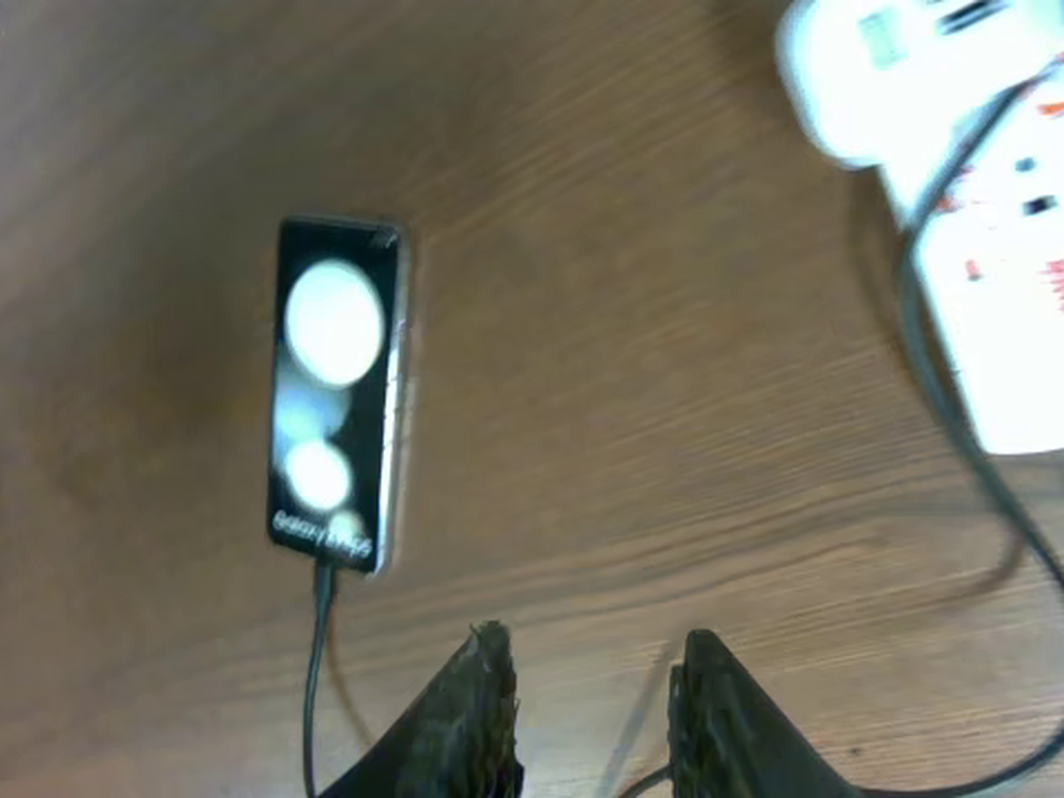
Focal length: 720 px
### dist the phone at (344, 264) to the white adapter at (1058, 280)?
Around 27.8 centimetres, point to point.

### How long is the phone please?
About 16.2 centimetres.

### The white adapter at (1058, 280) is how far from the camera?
It's about 21.3 centimetres away.

